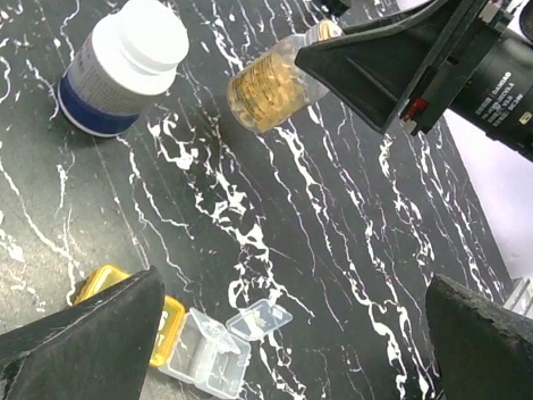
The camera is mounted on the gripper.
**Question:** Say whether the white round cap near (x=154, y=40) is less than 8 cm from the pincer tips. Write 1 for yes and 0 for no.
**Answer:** 0

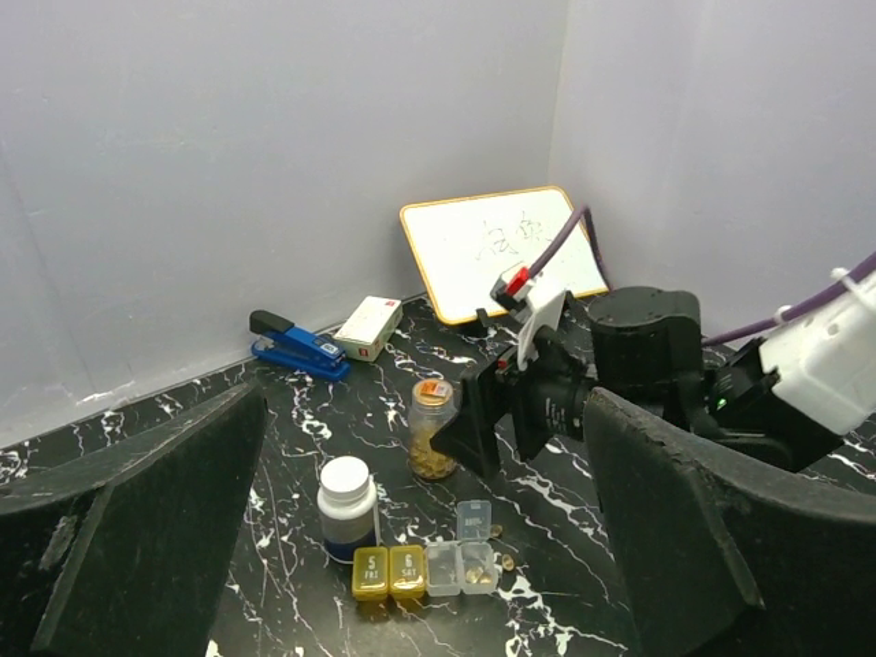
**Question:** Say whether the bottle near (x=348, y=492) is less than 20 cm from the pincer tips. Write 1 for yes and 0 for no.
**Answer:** 0

